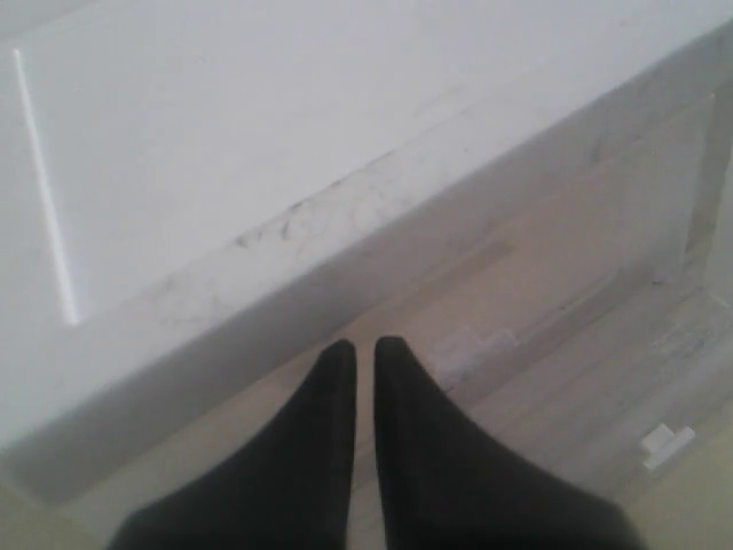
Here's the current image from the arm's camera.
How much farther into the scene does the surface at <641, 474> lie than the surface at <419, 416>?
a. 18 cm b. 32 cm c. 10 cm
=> a.
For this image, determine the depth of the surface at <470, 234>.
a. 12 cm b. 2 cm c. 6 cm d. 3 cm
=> a.
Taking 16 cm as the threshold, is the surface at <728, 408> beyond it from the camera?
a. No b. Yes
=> b.
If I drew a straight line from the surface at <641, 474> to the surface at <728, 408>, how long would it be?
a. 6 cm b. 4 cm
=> a.
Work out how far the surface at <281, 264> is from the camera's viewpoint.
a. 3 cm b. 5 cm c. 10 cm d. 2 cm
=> c.
